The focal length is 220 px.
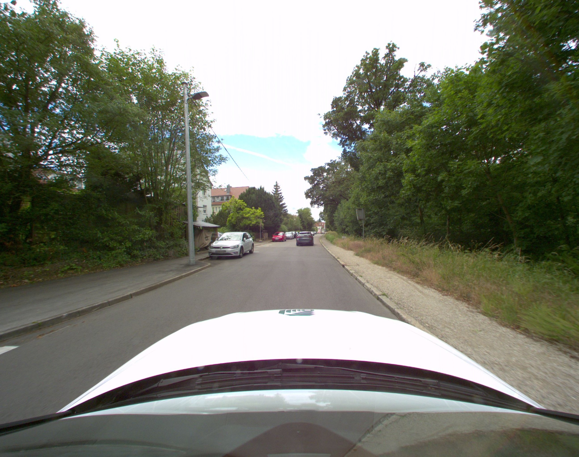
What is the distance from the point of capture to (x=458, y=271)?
4.98 meters

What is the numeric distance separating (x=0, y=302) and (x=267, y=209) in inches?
1203

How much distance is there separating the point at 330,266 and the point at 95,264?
891 cm

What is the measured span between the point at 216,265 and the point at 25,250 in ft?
19.6

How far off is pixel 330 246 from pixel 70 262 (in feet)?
53.9

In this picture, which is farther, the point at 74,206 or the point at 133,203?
the point at 133,203

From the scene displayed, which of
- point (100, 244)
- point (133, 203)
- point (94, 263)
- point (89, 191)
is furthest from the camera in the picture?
point (133, 203)

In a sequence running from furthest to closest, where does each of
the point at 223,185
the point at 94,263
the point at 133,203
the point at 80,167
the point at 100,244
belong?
the point at 223,185, the point at 133,203, the point at 100,244, the point at 94,263, the point at 80,167

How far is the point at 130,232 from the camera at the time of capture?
9320 millimetres

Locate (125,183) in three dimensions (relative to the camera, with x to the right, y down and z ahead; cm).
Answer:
(-823, -214, 1064)

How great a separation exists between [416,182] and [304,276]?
6.32 m

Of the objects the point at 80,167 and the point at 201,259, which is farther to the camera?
the point at 201,259

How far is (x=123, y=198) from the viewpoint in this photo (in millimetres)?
9996

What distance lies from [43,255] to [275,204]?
97.4ft

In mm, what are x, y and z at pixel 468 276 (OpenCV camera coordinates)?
(3603, 1005, 4458)

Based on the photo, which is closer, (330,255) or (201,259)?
(201,259)

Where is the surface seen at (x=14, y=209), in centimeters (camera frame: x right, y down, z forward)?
(-885, -55, 687)

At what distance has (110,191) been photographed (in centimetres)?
1010

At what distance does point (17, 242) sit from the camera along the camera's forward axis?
271 inches

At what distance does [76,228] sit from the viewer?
8295 millimetres

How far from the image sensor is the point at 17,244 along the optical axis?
6869 millimetres

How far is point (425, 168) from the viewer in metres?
8.87

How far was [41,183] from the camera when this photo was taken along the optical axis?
7.20m
